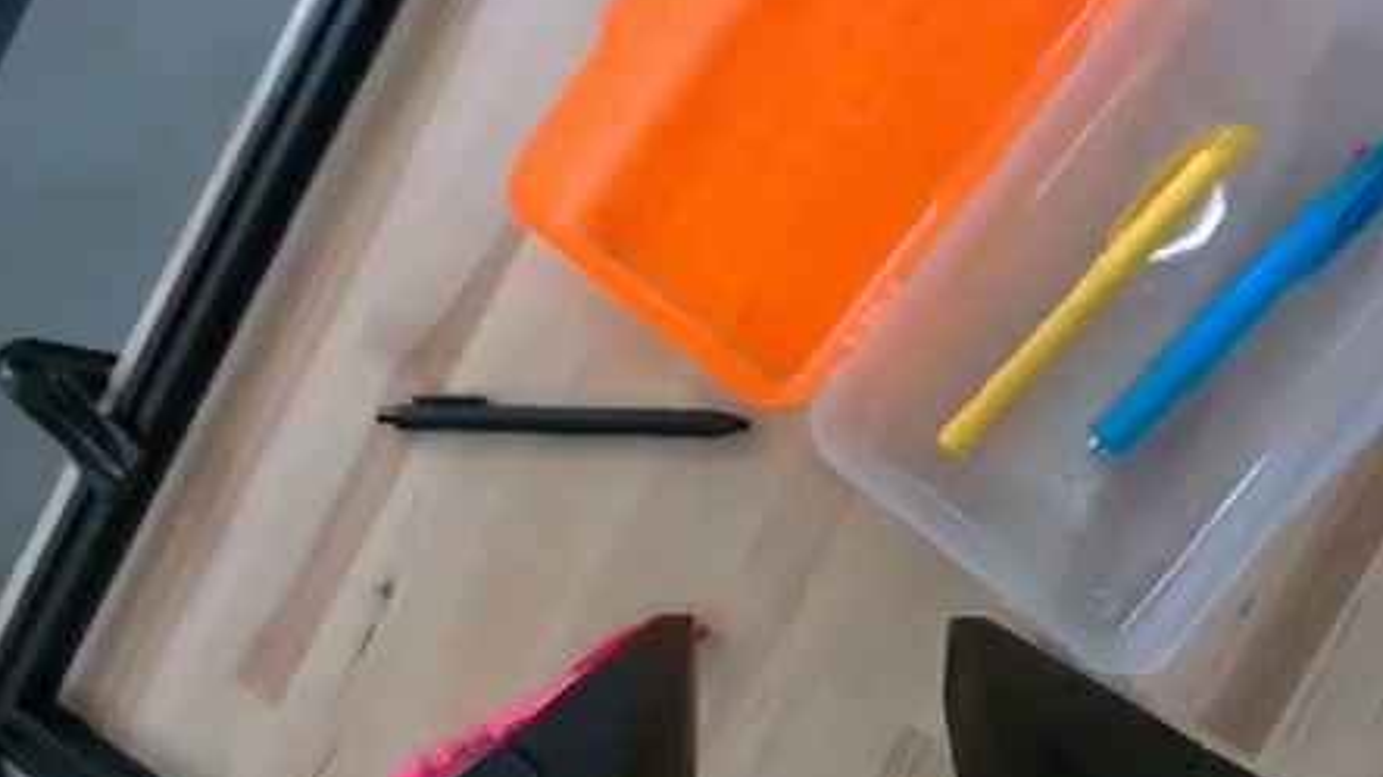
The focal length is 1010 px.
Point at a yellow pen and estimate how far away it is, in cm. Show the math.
Pixel: (1091, 294)
Opposite edges: (939, 440), (1236, 125)
Size in pixels = sqrt((1236 - 939)**2 + (440 - 125)**2) = 433 px
Real size ~ 14.0 cm
Distance from the camera = focal length * real size / size in pixels = 1010 * 14.0 / 433 = 32.7 cm
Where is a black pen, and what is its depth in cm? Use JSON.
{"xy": [566, 416], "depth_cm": 36.8}
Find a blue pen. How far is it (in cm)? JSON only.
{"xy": [1256, 288], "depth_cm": 31.7}
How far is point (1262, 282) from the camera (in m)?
0.32
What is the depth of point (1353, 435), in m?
0.32
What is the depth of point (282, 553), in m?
0.39
